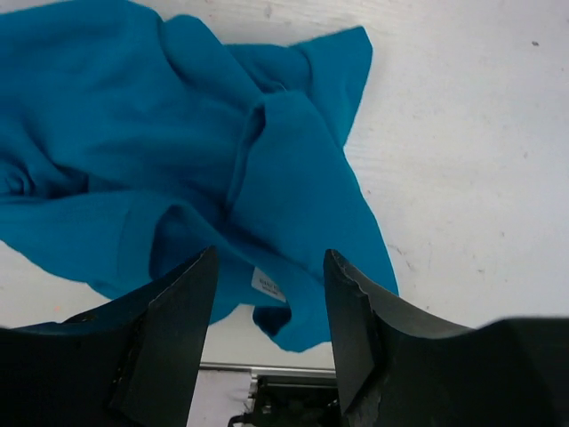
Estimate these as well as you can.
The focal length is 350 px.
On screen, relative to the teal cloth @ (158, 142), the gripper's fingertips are lower.
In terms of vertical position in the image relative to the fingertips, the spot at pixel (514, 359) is further down.
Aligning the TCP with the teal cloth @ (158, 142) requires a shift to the left.
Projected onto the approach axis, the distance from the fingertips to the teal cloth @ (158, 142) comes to 5 centimetres.
